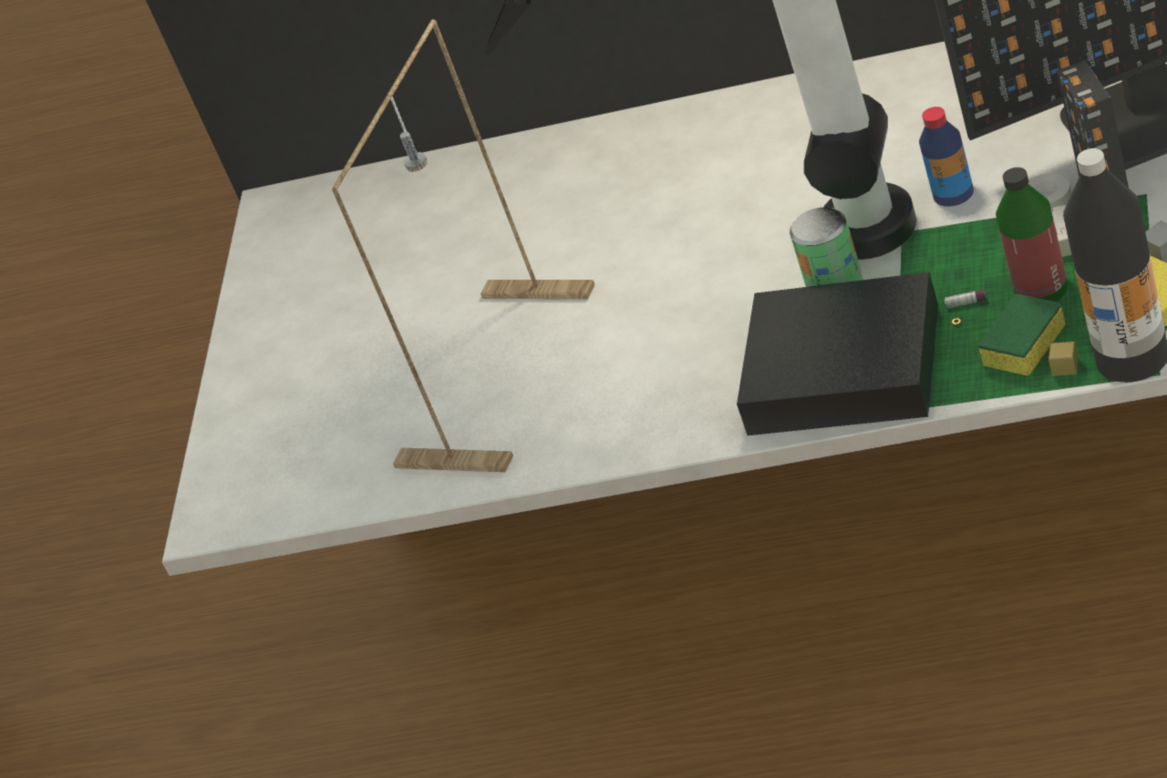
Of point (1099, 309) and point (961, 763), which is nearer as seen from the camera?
point (1099, 309)

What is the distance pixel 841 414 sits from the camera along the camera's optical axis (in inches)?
132.04

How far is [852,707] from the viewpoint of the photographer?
4.025m

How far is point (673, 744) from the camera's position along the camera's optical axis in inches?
160.27

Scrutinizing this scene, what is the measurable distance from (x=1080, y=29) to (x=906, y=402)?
0.574 metres

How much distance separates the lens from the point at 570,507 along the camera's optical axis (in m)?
4.520

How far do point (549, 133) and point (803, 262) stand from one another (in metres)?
0.640

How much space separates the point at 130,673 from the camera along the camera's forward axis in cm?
452.7

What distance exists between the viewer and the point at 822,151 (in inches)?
137.46

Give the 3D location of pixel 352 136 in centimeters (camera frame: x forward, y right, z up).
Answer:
(405.4, -34.1, 37.3)

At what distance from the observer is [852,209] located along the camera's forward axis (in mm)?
3567

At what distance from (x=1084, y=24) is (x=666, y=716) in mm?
1242

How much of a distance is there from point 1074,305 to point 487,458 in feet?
2.497

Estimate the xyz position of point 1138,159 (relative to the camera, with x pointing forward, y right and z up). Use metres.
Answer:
(3.570, 0.721, 0.298)

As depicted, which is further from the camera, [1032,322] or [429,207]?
[429,207]

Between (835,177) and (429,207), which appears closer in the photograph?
(835,177)

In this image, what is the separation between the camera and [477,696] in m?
4.261
